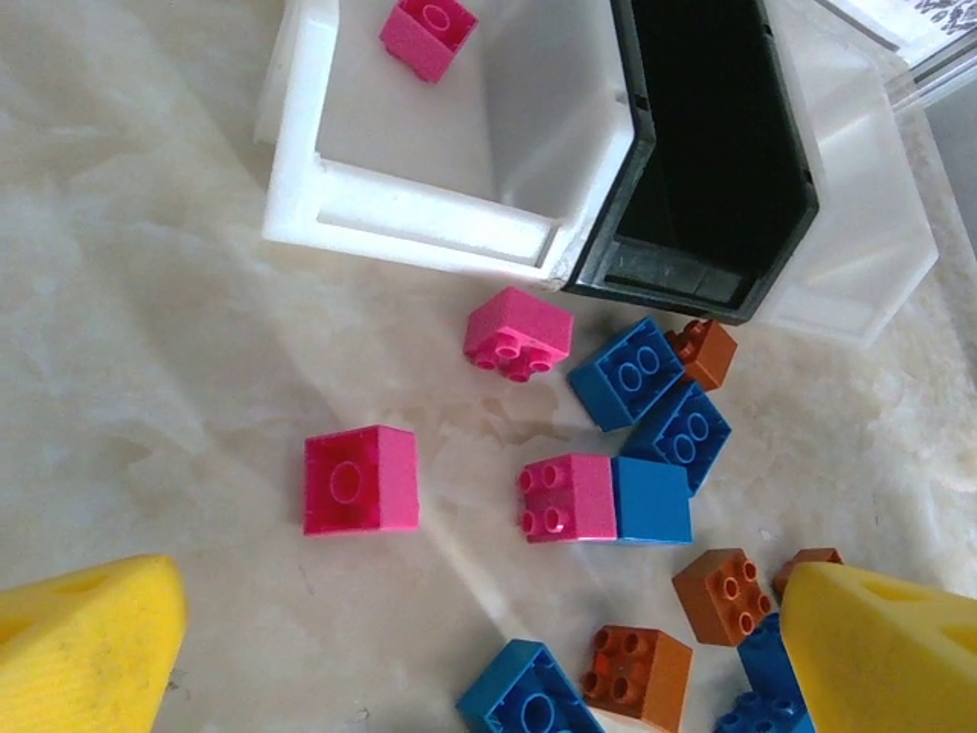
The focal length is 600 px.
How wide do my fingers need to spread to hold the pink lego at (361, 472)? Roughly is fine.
Best guess: 4 centimeters.
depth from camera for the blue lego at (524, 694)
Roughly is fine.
Around 20 centimeters.
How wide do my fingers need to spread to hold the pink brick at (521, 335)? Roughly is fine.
My estimate is 4 centimeters.
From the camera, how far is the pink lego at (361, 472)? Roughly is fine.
Approximately 18 centimeters.
